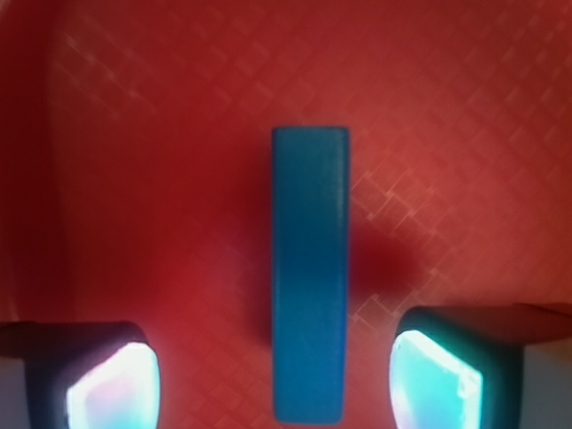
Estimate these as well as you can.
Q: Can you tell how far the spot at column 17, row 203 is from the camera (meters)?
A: Roughly 0.080 meters from the viewpoint.
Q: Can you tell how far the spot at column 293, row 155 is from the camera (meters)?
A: 0.074 meters, roughly.
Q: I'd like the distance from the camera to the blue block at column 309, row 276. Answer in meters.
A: It's 0.076 meters away.
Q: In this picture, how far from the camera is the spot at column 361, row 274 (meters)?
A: About 0.095 meters from the camera.
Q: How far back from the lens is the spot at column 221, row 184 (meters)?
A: The depth is 0.090 meters.
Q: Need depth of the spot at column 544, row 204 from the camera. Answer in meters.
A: Looks like 0.096 meters.
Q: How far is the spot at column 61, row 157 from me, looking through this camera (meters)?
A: Looks like 0.086 meters.
